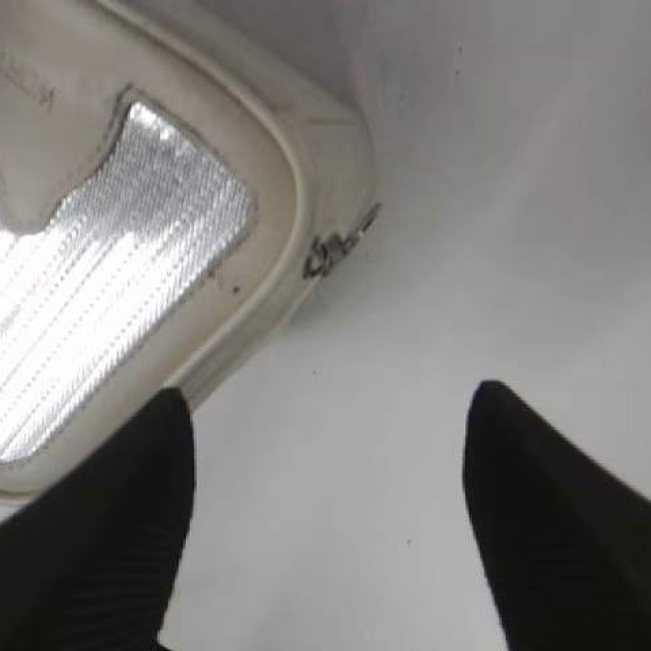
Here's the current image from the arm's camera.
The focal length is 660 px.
Q1. After a 10 cm push forward along its pointing axis, is the end effector still shy of the bag at pixel <64, 271>?
A1. no

Q2. In the gripper frame, what is the left/right and up/down move toward the bag at pixel <64, 271>?
A2. left: 6.8 cm; up: 0.8 cm

